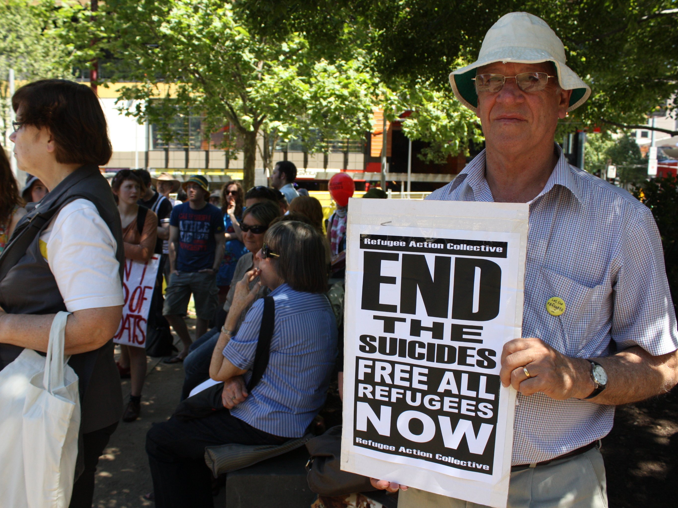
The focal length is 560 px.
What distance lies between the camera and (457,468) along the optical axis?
1484mm

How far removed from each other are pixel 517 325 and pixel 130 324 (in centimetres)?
407

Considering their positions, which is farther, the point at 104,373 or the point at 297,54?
the point at 297,54

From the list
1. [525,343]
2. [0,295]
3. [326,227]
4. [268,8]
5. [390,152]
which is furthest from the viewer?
[390,152]

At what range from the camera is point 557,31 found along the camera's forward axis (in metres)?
6.41

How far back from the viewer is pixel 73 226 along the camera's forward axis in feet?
6.51

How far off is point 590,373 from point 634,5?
7042 mm

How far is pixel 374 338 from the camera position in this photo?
1.55 meters

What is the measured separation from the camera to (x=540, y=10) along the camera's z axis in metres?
6.43

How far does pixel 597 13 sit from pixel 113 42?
978 cm

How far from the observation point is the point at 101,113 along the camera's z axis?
88.0 inches

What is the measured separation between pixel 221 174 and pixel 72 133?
39575 millimetres

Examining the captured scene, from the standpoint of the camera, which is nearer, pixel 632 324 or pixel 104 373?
pixel 632 324

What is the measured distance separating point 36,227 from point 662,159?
207ft

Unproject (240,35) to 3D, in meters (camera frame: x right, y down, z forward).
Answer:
(-2.08, -4.60, 11.81)

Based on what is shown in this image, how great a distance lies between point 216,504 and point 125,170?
3.28m

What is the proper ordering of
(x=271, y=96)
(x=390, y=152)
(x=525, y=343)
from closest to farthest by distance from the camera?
(x=525, y=343), (x=271, y=96), (x=390, y=152)

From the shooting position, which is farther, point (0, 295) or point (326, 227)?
point (326, 227)

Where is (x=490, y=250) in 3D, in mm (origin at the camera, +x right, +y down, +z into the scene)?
(387, -8, 1441)

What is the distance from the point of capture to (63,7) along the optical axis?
44.4 feet

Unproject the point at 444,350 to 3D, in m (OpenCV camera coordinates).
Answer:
(0.28, 0.25, 1.47)

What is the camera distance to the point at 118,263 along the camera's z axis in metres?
2.14

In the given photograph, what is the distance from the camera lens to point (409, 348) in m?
1.51
